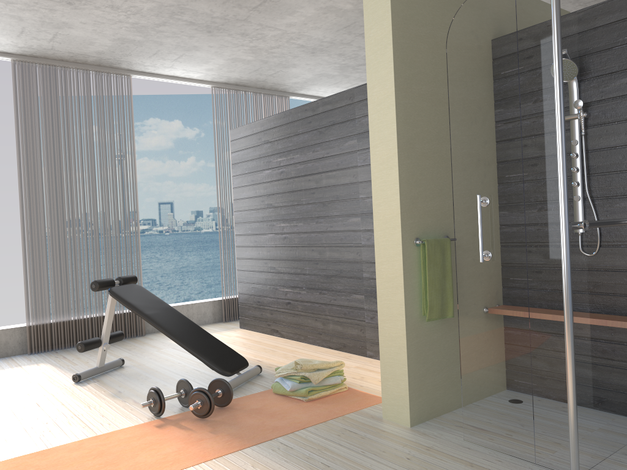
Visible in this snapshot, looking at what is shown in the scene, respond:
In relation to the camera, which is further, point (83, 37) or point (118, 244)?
point (118, 244)

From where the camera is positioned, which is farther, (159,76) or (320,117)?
(159,76)

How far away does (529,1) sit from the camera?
7.24 feet

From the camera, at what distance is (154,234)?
34071 mm

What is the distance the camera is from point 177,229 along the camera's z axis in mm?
34249

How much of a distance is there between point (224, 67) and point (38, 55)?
174 centimetres

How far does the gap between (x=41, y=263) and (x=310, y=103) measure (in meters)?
2.92

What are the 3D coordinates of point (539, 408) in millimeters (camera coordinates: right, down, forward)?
(941, 722, 2258)

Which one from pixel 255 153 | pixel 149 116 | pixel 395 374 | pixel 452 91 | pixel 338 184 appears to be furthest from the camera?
pixel 149 116

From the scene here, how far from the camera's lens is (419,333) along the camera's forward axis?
2852 mm

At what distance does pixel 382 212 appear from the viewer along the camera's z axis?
9.45 feet

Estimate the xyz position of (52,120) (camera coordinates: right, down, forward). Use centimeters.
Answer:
(-251, -110, 522)

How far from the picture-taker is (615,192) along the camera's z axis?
7.89 ft

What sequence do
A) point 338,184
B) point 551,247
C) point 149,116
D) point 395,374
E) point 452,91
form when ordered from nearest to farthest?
point 551,247 < point 452,91 < point 395,374 < point 338,184 < point 149,116

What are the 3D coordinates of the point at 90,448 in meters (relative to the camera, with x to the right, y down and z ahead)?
(-1.12, 1.07, 2.73)

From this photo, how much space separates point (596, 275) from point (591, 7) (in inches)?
44.6

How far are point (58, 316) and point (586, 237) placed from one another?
4.68 metres

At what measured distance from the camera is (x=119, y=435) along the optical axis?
2884mm

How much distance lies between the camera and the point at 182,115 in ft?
112

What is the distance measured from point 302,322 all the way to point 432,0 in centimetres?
298

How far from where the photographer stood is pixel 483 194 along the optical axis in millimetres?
2421

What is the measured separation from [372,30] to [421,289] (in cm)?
139

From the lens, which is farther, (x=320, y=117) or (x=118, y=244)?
(x=118, y=244)
